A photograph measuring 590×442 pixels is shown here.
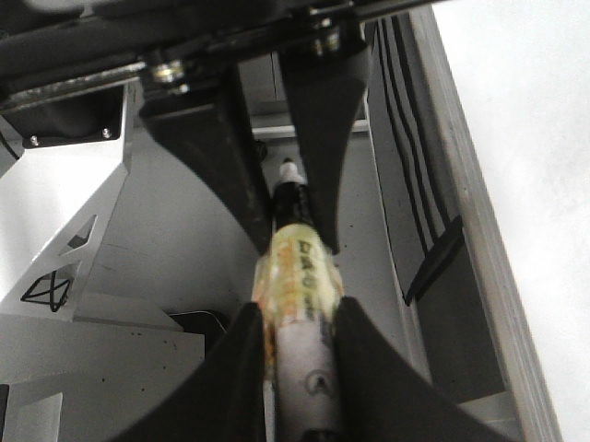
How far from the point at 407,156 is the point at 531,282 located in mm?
296

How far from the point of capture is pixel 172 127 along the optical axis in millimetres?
112

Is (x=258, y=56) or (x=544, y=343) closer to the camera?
(x=258, y=56)

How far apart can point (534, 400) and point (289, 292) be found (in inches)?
7.60

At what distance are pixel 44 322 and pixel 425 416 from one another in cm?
54.9

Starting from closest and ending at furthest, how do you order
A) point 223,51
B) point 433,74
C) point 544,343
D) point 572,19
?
point 223,51, point 544,343, point 572,19, point 433,74

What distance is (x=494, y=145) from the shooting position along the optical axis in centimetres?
29.1

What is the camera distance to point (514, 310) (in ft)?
0.842

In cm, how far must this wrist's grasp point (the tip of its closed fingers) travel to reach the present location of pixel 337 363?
2.1

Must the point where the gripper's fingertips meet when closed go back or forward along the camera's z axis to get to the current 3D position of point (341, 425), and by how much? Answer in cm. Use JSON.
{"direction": "back", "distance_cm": 3.0}

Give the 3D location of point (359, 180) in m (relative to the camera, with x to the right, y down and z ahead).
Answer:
(0.169, -0.084, 1.242)

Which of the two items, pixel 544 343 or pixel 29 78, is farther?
pixel 544 343

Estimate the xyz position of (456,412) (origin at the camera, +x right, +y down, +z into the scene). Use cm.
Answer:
(2.3, 2.9, 6.5)

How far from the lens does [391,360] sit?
8.2 centimetres

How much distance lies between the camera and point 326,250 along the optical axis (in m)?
0.137

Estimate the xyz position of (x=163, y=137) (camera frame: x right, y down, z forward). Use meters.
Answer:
(-0.034, -0.019, 0.114)

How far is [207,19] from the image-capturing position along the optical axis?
108mm

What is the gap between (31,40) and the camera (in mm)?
106

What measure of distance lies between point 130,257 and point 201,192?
0.831ft

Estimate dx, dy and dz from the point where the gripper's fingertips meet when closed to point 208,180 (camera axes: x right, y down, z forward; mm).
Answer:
(-26, -40, 9)

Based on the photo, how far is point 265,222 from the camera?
14.1 cm

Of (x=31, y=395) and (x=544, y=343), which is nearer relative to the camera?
(x=544, y=343)

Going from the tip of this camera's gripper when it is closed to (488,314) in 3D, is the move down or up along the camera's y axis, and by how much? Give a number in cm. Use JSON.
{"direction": "down", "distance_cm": 2.9}

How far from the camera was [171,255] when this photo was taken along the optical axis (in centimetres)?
118.5

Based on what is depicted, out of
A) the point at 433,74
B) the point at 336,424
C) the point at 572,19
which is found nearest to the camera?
the point at 336,424

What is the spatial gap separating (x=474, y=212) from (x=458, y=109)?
76mm

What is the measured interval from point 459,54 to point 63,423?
1.781 feet
